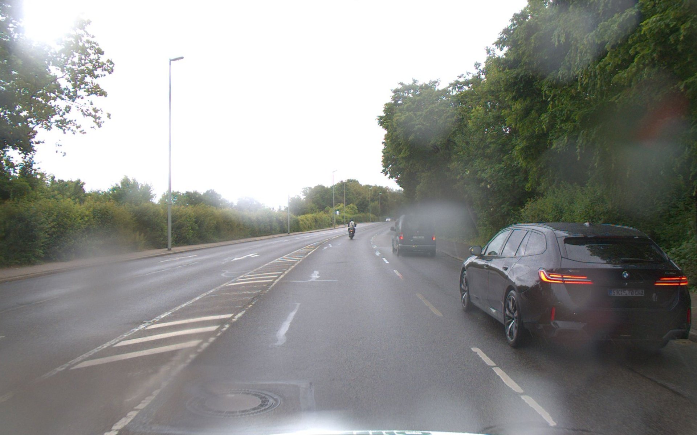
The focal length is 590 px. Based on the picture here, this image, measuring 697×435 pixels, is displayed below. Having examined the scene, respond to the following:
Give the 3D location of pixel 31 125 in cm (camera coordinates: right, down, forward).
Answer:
(-1142, -298, 2076)

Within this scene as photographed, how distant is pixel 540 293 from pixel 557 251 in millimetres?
465

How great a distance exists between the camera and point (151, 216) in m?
33.1

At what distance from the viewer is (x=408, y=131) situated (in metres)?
33.7

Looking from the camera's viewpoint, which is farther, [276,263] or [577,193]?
[276,263]

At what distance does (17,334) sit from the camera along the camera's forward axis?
8193 mm

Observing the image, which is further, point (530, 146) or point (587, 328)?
point (530, 146)

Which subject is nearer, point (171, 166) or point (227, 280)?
point (227, 280)

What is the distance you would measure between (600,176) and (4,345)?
45.3ft

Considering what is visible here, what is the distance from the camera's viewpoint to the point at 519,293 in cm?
615

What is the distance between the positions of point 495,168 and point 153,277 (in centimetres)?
1615

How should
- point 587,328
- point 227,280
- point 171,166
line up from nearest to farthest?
point 587,328 → point 227,280 → point 171,166

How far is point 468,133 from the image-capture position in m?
31.7

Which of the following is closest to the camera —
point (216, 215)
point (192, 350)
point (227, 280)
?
point (192, 350)

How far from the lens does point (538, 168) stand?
845 inches

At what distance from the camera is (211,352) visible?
272 inches

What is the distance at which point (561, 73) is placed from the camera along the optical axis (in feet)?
51.4

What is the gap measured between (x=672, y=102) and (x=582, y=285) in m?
5.50

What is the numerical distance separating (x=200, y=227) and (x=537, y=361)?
124ft

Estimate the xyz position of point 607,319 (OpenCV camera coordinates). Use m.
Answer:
(2.54, 1.02, 5.90)

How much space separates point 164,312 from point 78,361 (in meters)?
3.39

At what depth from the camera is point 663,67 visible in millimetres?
9838

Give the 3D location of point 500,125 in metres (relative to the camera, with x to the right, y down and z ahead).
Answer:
(6.82, -3.92, 27.32)
